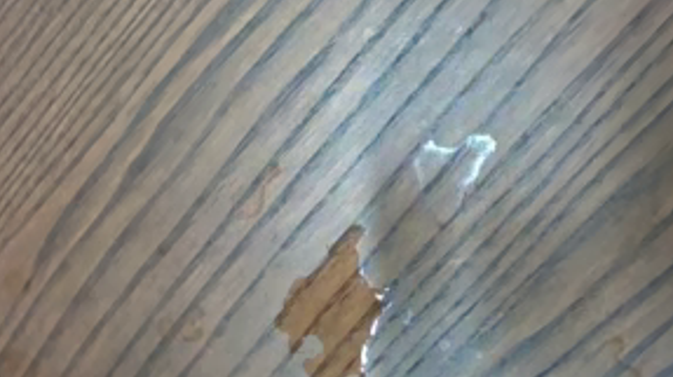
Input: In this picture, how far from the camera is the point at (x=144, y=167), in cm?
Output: 23.7
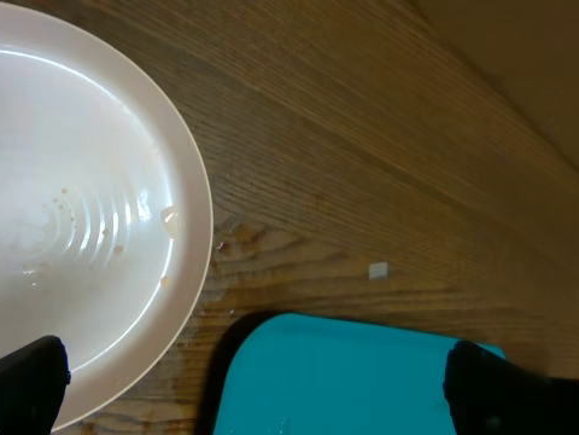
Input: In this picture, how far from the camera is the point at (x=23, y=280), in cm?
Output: 17.9
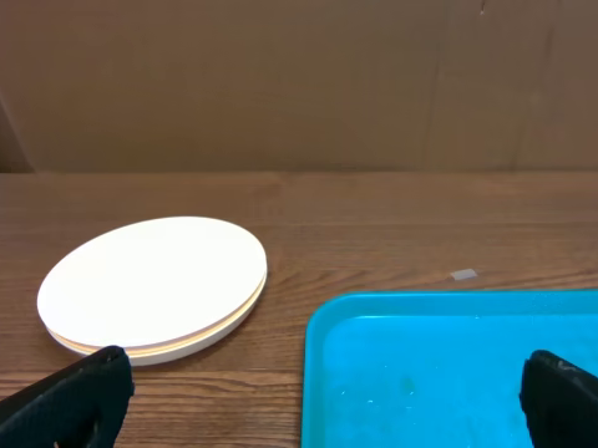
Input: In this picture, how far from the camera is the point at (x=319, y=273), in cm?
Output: 40.0
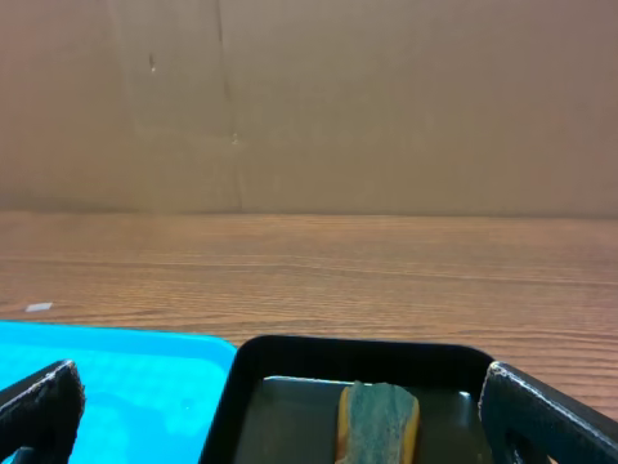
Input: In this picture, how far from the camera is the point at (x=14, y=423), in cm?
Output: 6.9
